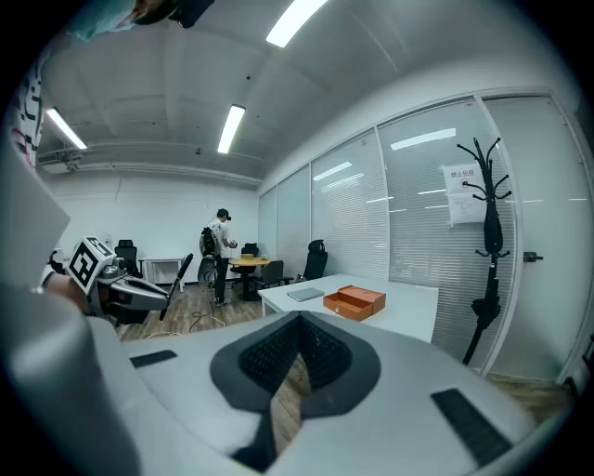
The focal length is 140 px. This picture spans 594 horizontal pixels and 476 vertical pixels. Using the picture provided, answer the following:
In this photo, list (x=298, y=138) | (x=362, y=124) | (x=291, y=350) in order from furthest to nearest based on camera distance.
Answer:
(x=298, y=138), (x=362, y=124), (x=291, y=350)

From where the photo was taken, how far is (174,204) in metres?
2.777

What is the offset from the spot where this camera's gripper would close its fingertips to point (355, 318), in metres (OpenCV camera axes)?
(0.256, 0.292, 0.453)

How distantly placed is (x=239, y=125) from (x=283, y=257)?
3144mm

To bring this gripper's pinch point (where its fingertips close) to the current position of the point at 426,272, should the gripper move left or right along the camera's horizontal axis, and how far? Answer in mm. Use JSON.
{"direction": "right", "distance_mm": 1071}

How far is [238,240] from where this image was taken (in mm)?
3687

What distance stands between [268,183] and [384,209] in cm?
289.1

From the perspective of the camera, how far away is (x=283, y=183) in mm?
2766

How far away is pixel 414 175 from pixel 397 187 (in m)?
0.192

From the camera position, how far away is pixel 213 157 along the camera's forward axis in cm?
316.3

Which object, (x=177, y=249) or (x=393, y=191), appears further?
(x=177, y=249)

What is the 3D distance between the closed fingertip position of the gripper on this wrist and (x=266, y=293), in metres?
0.936

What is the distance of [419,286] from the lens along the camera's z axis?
3.028ft

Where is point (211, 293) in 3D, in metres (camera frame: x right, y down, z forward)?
(-1.950, 1.138, 2.684)

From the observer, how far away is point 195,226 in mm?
3091

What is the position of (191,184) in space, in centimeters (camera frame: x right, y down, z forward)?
(-285.4, -151.2, 301.0)

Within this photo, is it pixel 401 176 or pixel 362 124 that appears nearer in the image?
pixel 401 176

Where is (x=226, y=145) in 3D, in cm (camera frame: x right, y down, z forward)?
(-136.0, -180.2, 214.4)

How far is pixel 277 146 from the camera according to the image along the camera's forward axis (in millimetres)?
3076

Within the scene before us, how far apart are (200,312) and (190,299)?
68.4 centimetres

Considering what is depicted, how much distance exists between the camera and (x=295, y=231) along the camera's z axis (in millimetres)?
2394

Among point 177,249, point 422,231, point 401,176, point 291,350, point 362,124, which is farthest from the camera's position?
point 177,249

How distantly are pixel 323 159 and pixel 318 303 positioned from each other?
1.942 m

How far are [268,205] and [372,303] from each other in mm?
3144

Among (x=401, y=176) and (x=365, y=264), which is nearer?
(x=401, y=176)

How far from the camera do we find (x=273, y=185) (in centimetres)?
310.9

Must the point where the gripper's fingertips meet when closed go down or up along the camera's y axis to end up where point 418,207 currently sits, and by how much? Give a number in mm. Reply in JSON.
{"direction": "up", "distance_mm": 348}
